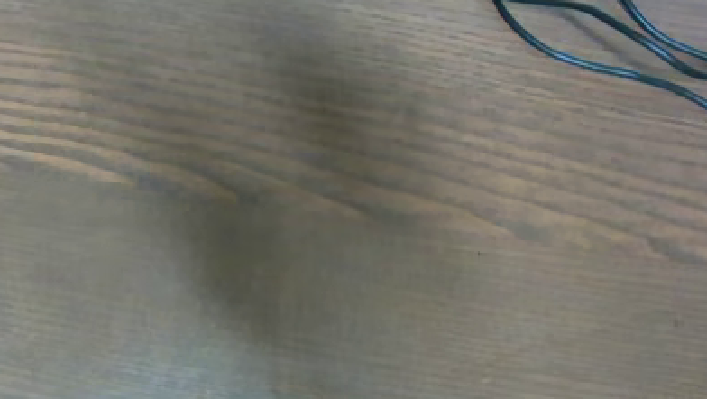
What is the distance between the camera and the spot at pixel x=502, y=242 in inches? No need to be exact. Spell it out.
Fourteen inches.
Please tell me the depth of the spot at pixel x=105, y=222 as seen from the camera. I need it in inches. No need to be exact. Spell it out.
Thirteen inches.
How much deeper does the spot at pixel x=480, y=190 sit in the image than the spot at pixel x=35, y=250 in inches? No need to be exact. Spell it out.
Two inches.
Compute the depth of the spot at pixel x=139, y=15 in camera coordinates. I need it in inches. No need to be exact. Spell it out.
Fourteen inches.
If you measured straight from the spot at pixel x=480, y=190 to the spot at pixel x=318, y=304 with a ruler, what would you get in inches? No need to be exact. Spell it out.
Five inches.
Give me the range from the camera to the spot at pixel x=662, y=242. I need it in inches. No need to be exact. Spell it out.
Fifteen inches.
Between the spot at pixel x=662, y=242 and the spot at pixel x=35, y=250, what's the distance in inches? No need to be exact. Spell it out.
Fourteen inches.
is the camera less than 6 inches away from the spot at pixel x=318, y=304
No.
